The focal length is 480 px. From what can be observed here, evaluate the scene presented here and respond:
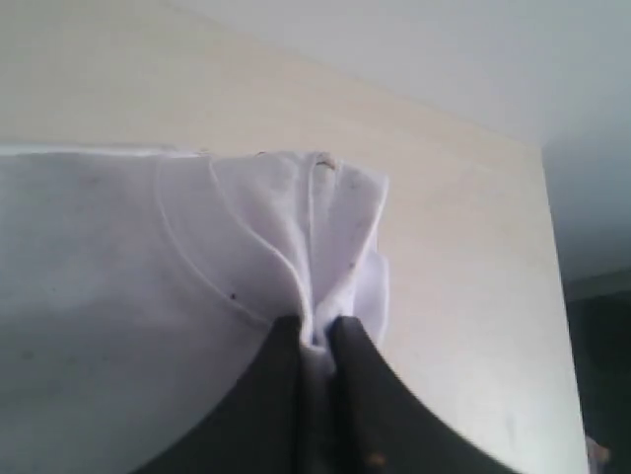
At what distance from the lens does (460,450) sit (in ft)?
0.217

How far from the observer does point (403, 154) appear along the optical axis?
44.7cm

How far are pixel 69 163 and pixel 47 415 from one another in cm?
14.3

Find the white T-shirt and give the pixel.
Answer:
[149, 297]

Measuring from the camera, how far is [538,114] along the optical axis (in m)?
0.467

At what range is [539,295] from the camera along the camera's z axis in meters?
0.471

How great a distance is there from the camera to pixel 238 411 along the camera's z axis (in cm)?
7.7

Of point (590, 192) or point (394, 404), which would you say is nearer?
point (394, 404)

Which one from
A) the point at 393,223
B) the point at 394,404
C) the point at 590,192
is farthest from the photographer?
the point at 590,192

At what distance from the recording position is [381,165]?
16.87 inches

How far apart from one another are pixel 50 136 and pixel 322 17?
0.209 metres

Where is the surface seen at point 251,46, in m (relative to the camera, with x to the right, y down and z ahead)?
(-0.051, -0.143, 0.403)

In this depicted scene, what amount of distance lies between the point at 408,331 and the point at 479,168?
0.661 feet

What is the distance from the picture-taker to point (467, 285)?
1.405 feet

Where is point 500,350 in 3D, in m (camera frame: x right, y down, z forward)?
(0.160, 0.112, 0.422)

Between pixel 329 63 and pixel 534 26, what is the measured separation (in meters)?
0.161

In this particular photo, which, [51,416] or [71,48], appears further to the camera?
[71,48]

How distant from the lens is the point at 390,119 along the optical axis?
45.5 centimetres
